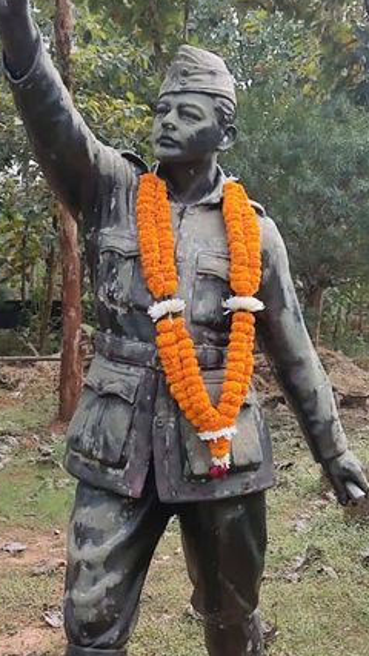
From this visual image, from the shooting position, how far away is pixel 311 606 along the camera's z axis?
525 centimetres

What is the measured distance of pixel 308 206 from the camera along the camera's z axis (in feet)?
36.0

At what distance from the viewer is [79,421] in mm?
2787

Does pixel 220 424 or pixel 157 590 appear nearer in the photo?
pixel 220 424

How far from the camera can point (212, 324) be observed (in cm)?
281

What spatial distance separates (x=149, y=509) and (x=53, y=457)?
6.26m

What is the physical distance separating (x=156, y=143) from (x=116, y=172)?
146mm

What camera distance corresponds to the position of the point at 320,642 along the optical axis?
469cm

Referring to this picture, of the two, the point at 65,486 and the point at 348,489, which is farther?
the point at 65,486

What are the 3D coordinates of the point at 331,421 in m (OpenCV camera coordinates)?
(0.46, 0.30, 3.08)

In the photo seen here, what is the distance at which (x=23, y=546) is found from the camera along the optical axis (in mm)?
6368

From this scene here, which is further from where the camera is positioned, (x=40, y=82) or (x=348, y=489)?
(x=348, y=489)

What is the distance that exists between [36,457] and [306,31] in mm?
8266

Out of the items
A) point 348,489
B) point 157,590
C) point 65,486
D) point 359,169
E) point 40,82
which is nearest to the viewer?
point 40,82

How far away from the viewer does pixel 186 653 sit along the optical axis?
14.6ft

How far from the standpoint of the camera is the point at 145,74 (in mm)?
13570

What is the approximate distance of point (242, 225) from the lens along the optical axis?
290 centimetres

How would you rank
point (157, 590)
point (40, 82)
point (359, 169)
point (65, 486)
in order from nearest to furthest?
point (40, 82) → point (157, 590) → point (65, 486) → point (359, 169)

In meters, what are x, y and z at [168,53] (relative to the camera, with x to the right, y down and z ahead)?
(-0.17, -2.83, 10.06)

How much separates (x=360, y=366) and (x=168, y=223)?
14287 millimetres

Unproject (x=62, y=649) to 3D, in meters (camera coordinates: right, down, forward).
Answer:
(-0.59, 1.55, 4.62)

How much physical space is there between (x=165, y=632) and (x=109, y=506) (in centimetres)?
225

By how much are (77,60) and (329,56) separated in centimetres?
337
